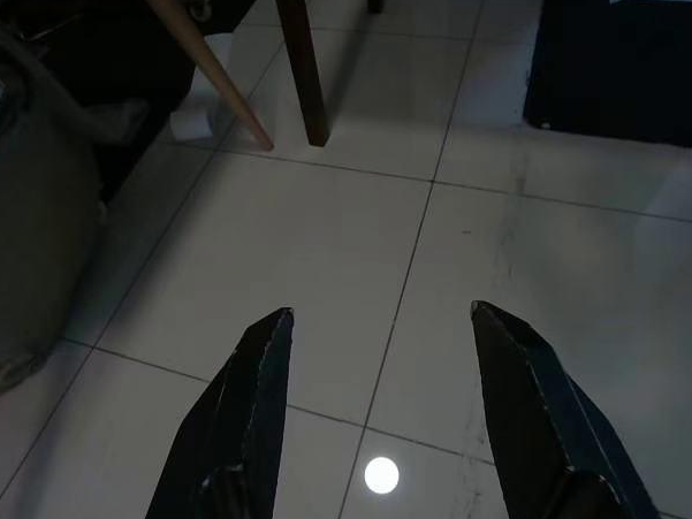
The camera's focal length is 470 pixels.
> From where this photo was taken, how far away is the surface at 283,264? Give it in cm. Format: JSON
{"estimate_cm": 96.3}
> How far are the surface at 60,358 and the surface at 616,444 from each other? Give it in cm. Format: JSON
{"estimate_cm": 105.4}
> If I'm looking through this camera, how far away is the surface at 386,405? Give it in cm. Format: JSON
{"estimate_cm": 78.9}
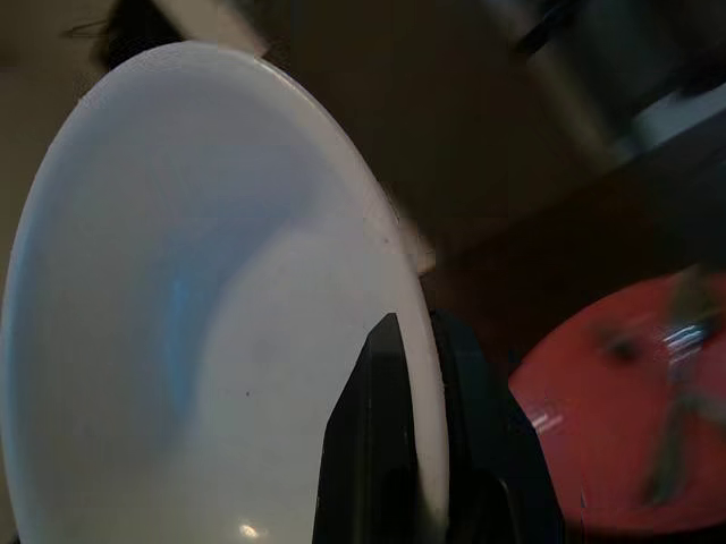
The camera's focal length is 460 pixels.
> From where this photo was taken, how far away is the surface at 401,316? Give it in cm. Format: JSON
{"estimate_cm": 7.1}
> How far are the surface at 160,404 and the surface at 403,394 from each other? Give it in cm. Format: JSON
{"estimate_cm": 11.3}
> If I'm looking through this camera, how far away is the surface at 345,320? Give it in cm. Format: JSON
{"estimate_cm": 11.5}
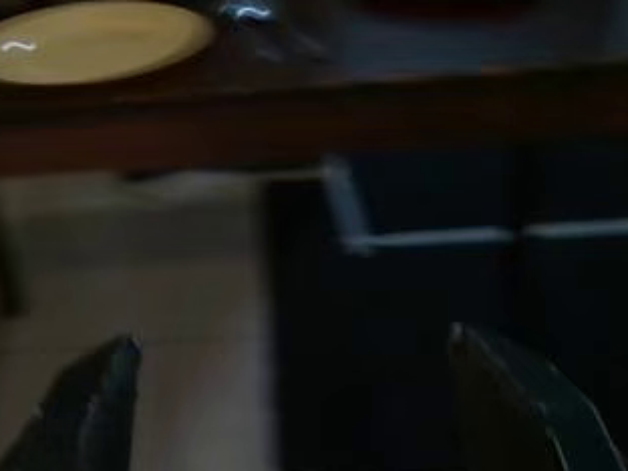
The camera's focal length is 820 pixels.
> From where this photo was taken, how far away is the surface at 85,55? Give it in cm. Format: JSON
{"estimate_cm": 70.9}
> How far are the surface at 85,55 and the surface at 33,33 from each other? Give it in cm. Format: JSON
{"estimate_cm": 7.2}
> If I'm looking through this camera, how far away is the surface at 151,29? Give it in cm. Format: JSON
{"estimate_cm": 73.9}
